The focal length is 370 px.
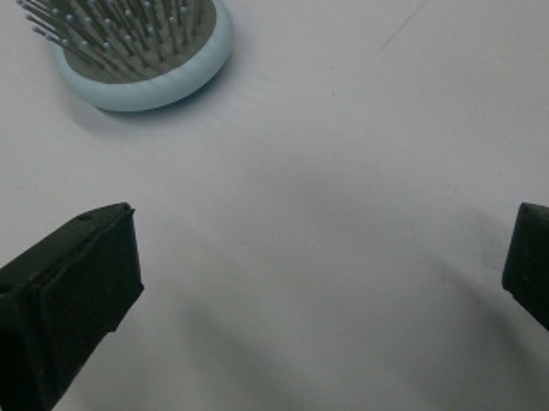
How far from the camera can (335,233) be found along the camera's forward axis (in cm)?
11.4

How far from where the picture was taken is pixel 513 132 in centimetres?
12.4

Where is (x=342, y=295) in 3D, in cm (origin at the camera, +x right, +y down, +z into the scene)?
(1.9, 2.5, 10.5)

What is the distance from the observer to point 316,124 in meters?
0.137

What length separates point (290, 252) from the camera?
11.3cm

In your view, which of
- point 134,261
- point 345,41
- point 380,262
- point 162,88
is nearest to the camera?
point 134,261

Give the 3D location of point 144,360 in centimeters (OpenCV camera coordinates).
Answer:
(-3.5, 4.3, 10.3)

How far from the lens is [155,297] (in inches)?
4.40

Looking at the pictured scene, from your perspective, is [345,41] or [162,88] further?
[345,41]

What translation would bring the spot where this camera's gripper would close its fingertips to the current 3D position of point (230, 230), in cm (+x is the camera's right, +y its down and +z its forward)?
(-2.7, 0.1, 0.8)

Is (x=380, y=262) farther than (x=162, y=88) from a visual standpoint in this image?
No

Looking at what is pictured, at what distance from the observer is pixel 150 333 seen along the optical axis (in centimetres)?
10.7

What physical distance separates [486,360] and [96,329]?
0.297 feet

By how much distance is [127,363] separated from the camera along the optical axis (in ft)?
0.339

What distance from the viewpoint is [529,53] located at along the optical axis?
142 millimetres

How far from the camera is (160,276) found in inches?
4.52

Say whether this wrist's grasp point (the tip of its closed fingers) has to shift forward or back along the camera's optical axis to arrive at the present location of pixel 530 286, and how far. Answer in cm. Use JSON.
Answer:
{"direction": "back", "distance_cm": 3.7}

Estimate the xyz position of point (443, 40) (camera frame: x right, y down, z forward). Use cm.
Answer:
(7.0, -6.9, 15.1)

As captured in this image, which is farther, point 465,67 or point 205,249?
point 465,67

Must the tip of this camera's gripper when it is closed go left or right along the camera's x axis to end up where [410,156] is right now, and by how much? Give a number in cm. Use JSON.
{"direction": "right", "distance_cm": 3.3}

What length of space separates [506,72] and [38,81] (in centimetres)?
19.5

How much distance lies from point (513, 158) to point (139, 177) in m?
0.128

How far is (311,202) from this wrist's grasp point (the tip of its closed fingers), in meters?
0.012

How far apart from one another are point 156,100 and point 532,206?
0.393ft

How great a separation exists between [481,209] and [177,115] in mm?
113

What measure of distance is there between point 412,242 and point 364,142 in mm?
40

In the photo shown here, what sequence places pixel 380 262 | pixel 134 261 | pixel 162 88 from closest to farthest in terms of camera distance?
pixel 134 261, pixel 380 262, pixel 162 88
